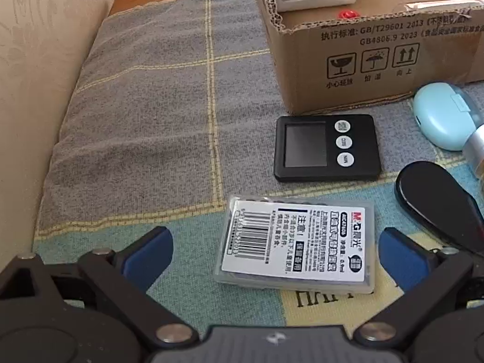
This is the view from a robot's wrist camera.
**Question:** Looking at the black timer and the barcode label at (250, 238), which would measure shorter in length if you took a ruler to it?
**Answer:** barcode label

**Question:** For reaching the barcode label, does the black timer go up or down in the picture?
**Answer:** down

